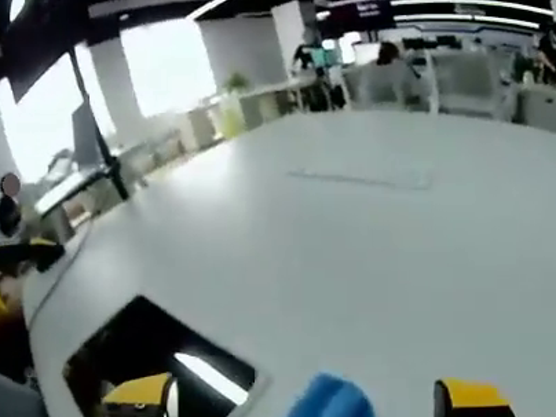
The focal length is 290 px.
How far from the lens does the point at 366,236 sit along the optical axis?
0.36 meters

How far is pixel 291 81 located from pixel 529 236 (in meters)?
4.51

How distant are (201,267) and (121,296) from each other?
0.13 m

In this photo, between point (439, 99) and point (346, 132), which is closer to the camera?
point (346, 132)

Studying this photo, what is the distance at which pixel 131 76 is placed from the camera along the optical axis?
4173 mm

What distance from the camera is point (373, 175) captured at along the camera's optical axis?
511mm

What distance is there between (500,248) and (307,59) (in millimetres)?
4611

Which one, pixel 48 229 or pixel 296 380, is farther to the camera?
pixel 48 229

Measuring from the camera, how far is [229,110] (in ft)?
13.43

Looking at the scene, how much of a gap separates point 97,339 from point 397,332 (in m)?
0.34

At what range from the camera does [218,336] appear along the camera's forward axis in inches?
10.39

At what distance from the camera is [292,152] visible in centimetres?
74.0

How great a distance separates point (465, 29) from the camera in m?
4.07

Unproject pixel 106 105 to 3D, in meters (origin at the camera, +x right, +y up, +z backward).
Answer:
(-2.792, 1.792, -3.977)

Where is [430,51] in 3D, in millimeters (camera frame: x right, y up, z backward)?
(904, 1013, -1435)

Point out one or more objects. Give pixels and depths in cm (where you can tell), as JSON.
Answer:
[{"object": "mirror", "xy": [131, 350]}, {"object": "table", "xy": [428, 244], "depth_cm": 31.1}]

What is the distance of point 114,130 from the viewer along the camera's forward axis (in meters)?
4.13

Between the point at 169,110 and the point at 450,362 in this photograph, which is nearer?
the point at 450,362
